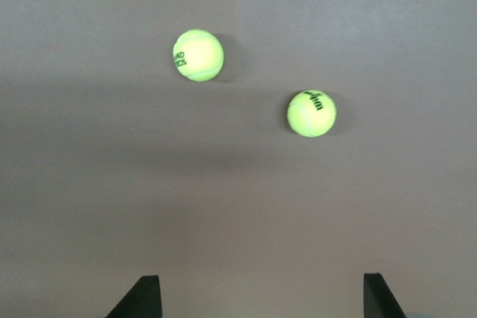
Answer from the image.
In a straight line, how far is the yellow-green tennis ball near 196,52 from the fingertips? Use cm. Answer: Around 36.0 cm.
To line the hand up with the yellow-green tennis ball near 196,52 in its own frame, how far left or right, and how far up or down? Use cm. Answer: 10.1 cm left, 15.8 cm up.
